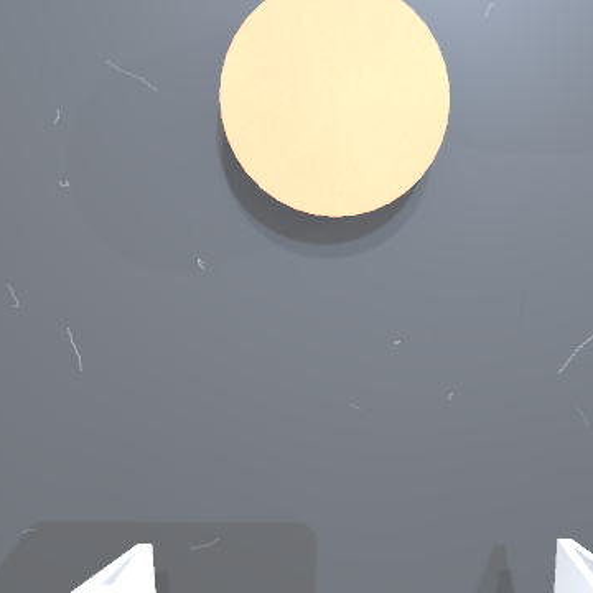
Q1. In the eye-in-hand camera, how far vertically is the cap from the gripper's approach line? (in centimetres) Return JSON. Positive means down.
A1. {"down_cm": -9.1}

Q2. left or right for the surface at (x=147, y=119)
Return JSON.
A2. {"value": "left"}

Q3. Is the surface at (x=147, y=119) higher or lower than the gripper's aim point in the wrist camera, and by what distance? (in centimetres) Return JSON. Use signs: + is down.
A3. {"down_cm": -8.9}

Q4. how far do the fingers have to go forward to get to the cap
(in centimetres) Return JSON.
A4. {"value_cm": 1.5}

Q5. I need the approach-axis distance from the fingertips to the surface at (x=147, y=119). (in centimetres) Return JSON.
A5. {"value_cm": 2.6}

